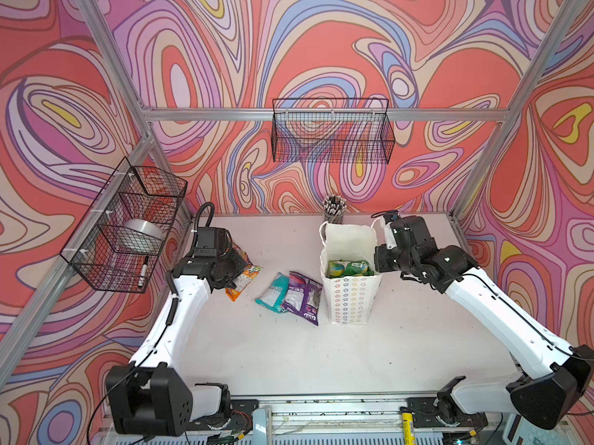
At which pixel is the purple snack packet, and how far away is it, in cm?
(303, 294), 92.3 cm
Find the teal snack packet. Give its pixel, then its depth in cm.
(274, 298), 93.1 cm
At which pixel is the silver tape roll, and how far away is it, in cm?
(137, 235), 71.1 cm
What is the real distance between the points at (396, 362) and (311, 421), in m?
0.297
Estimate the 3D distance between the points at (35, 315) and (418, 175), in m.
1.218
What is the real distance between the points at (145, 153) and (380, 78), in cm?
78.6
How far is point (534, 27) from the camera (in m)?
0.771
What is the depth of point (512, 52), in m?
0.820
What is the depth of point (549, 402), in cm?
40.5
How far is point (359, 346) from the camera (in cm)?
86.9
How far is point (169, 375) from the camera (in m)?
0.397
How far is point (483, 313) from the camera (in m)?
0.470
